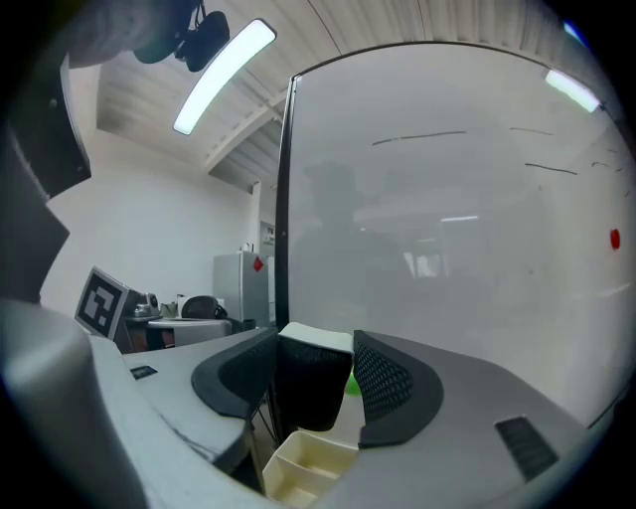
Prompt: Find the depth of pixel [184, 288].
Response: 167.3 centimeters

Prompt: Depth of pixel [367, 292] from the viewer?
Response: 15.4 centimeters

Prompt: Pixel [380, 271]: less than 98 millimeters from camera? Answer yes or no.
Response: no

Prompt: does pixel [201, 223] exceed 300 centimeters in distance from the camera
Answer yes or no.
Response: no

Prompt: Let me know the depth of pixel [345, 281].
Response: 16.6 centimeters

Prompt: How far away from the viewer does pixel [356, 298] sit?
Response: 15.8 centimeters

